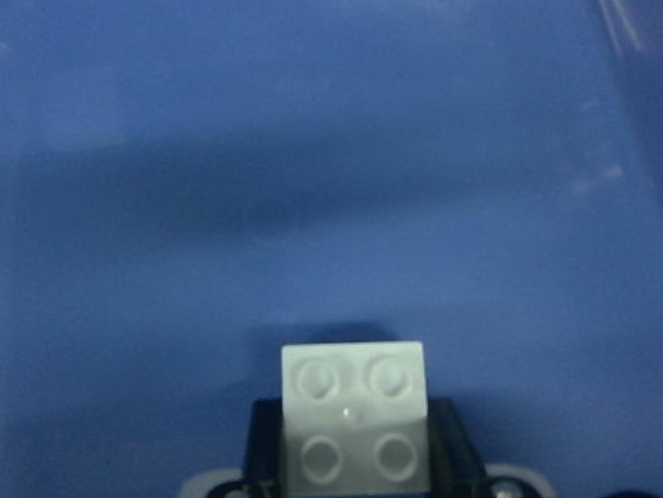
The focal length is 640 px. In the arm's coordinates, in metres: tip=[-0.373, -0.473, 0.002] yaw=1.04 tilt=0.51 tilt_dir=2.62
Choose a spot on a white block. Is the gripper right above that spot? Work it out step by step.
White block: pixel (356, 405)
Where the gripper would land: (352, 438)
Offset right in the image ≈ 0.000 m
Offset up in the image ≈ 0.006 m
Image right, in the arm's axes = (cos(yaw), sin(yaw)) = (cos(1.04), sin(1.04)) = (0.506, 0.862)
Image up, in the arm's axes = (-sin(yaw), cos(yaw)) = (-0.862, 0.506)
Move = offset right × image right + offset up × image up = 0.000 × (0.506, 0.862) + 0.006 × (-0.862, 0.506) = (-0.005, 0.003) m
New position = tip + move = (-0.373, -0.473) + (-0.005, 0.003) = (-0.378, -0.470) m
Length of the move = √((-0.005)² + 0.003²) = 0.006 m
Lined up (within 0.02 m)? 0.006 < 0.02, so yes
